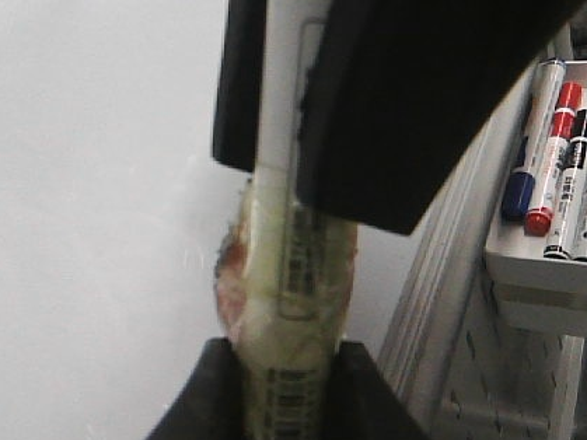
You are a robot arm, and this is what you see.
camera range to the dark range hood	no dark range hood visible
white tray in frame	1
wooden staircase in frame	0
